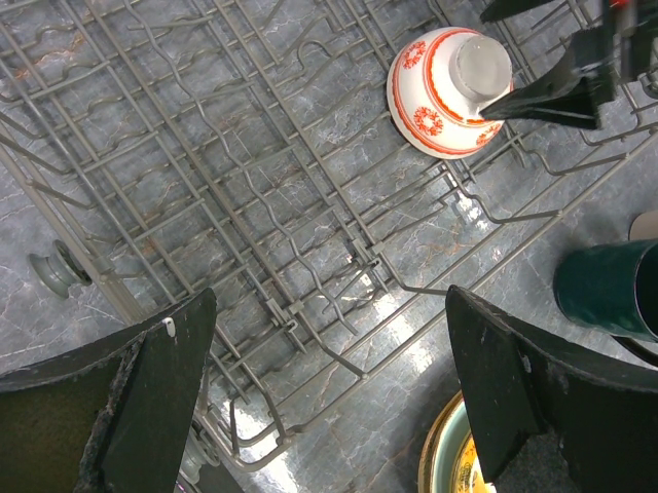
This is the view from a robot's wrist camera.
To hold on to the glossy dark green mug for as long as possible while panning, which way should the camera go, right or left? right
If the image were rotated a full 360 degrees, which side would the glossy dark green mug be on, right or left? right
